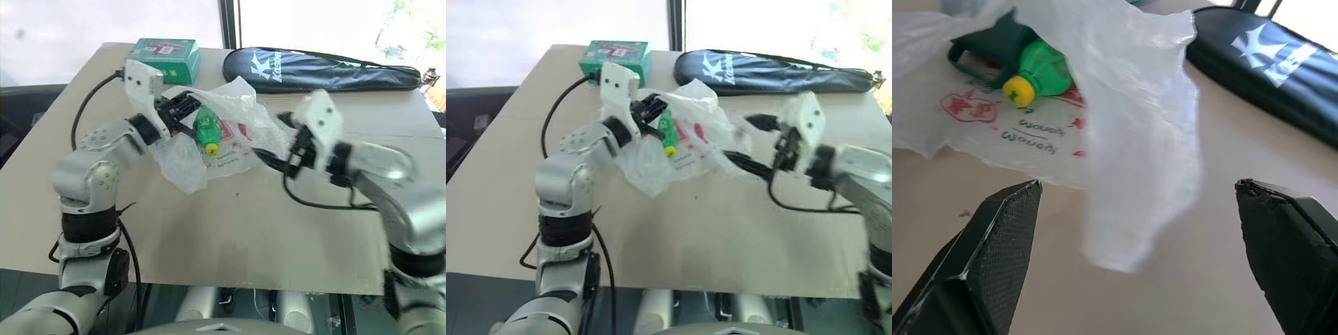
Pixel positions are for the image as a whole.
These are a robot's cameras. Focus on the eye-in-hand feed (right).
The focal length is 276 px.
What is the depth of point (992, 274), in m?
0.063
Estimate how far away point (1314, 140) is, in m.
0.364
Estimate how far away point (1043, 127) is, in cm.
29.9
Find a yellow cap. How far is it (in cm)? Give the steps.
Location: (1019, 91)
Edges: (1010, 99), (1028, 83)
Apparent size = √((1028 - 1010)² + (99 - 83)²) = 24 px
True size ≈ 2.4 cm
Distance = focal length · true size / apparent size = 276 · 2.4 / 24 = 27.6 cm
